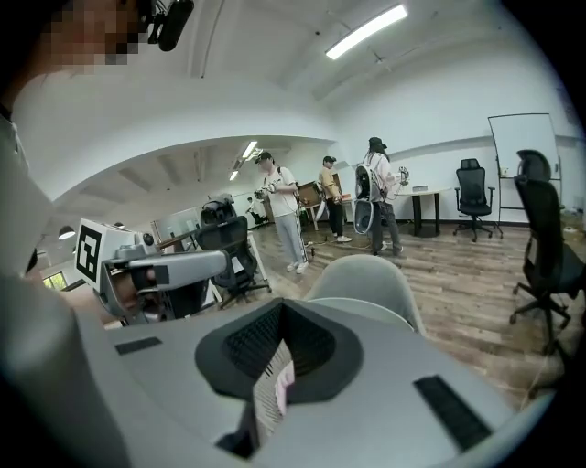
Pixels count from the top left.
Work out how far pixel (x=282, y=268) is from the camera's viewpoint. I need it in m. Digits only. 2.28
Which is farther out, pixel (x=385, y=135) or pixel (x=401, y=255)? pixel (x=385, y=135)
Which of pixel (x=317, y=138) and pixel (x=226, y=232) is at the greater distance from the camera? pixel (x=317, y=138)
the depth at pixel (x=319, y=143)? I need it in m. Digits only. 3.15
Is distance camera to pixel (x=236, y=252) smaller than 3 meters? yes
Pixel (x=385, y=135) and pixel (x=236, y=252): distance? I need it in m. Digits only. 3.14
